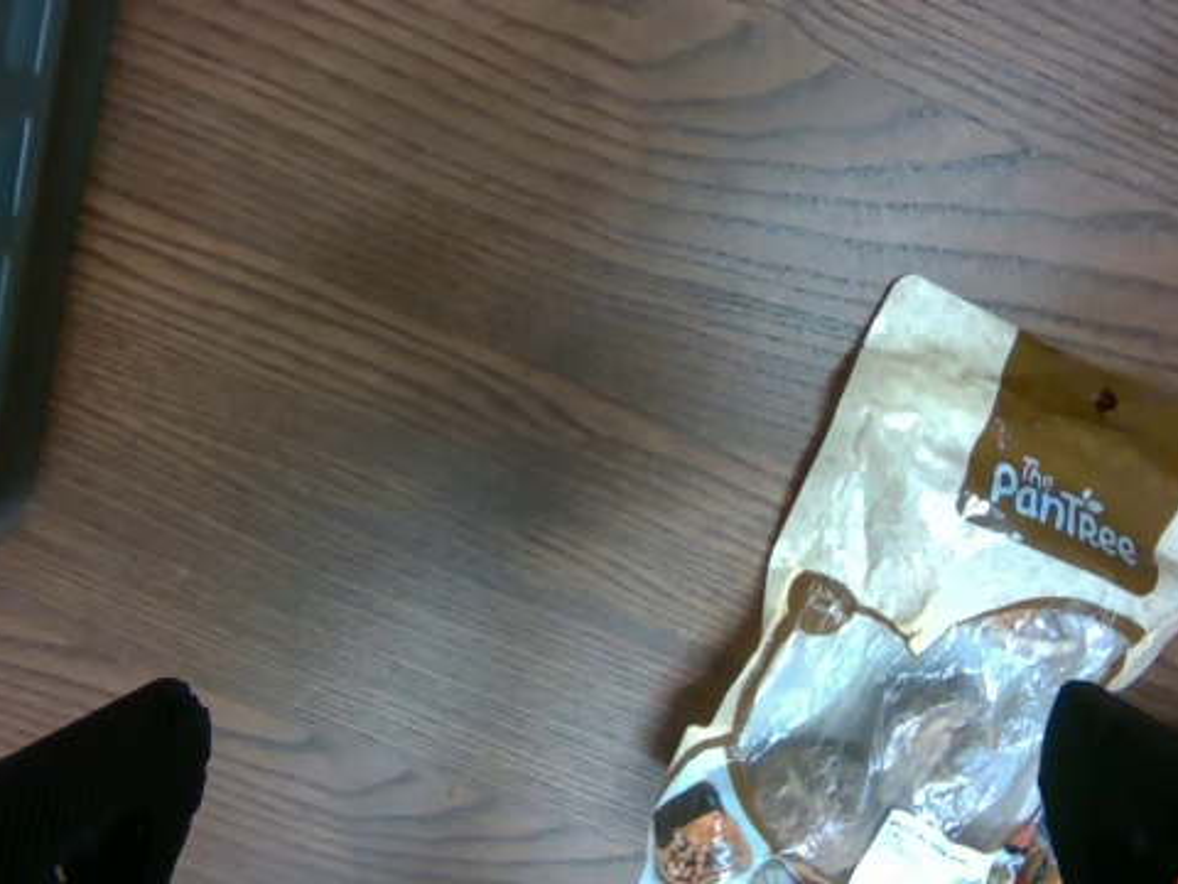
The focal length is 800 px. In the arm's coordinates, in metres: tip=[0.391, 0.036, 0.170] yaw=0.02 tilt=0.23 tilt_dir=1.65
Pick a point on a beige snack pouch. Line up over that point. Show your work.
Beige snack pouch: pixel (1036, 514)
Spot straight below the gripper: (619, 430)
Gap right in the picture ≈ 0.129 m
Gap up in the picture ≈ -0.020 m
Picture right, in the arm's axes = (cos(yaw), sin(yaw)) = (cos(0.02), sin(0.02)) = (1.000, 0.020)
Picture up, in the arm's axes = (-sin(yaw), cos(yaw)) = (-0.020, 1.000)
Move = gap right · picture right + gap up · picture up = 0.129 · (1.000, 0.020) + (-0.020) · (-0.020, 1.000) = (0.129, -0.017) m
New position = tip + move = (0.391, 0.036) + (0.129, -0.017) = (0.520, 0.019) m
Distance to move = √(0.129² + (-0.017)²) = 0.130 m
Lined up already (within 0.02 m)? 0.130 ≥ 0.02, so no
